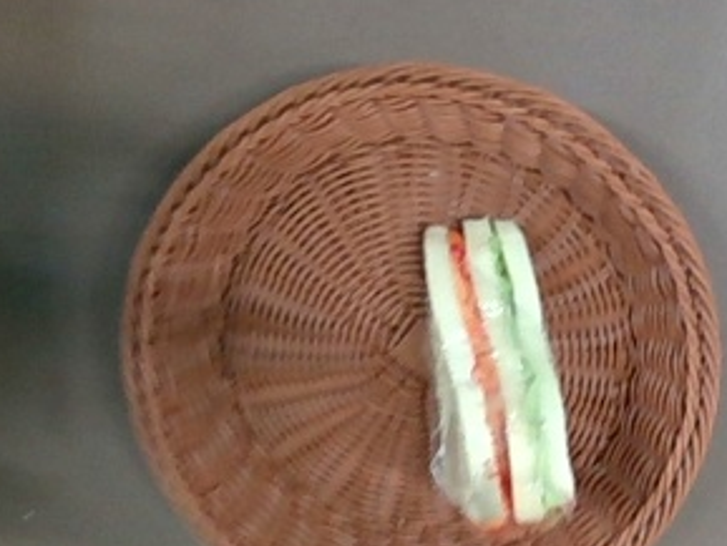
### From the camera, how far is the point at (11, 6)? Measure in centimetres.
52.9 centimeters.

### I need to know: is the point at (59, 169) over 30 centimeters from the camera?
Yes.

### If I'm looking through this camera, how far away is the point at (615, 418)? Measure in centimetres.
50.0 centimeters.

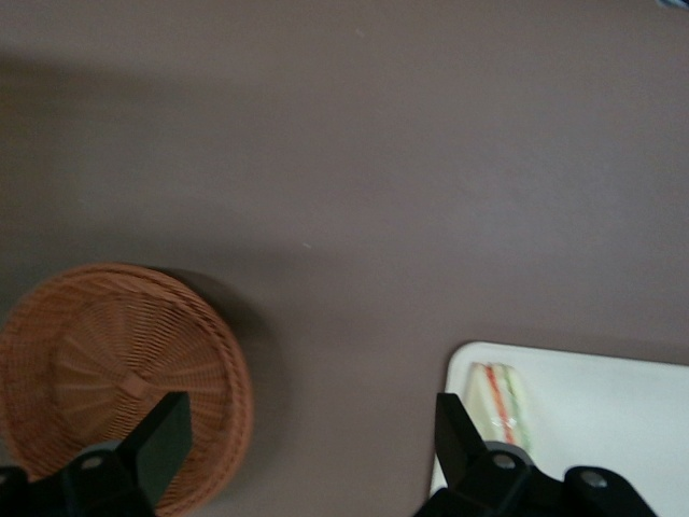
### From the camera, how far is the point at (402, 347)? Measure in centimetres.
47.6 centimeters.

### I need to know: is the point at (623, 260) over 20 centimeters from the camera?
Yes.

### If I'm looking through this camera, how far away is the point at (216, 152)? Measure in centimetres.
46.4 centimeters.

